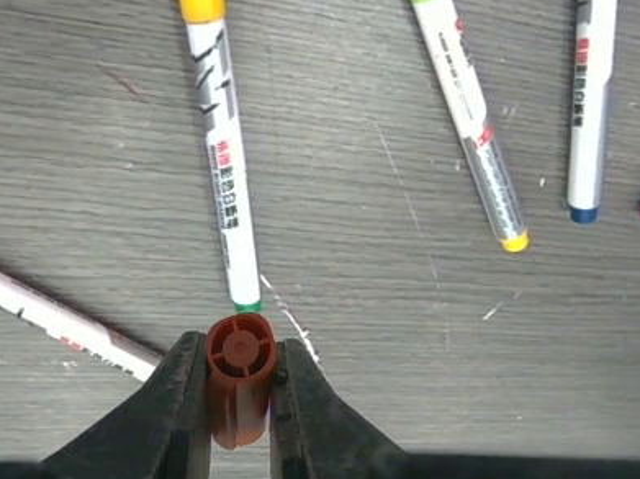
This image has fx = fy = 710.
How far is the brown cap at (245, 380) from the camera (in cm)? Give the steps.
Real span ≈ 1.0 cm
Opposite edges: (208, 380), (272, 380)
Span in pixels = 272 - 208 = 64 px
Depth = focal length · real span / span in pixels = 710 · 1.0 / 64 = 11.1 cm
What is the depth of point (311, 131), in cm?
21.1
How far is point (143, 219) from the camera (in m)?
0.217
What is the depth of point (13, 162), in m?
0.197
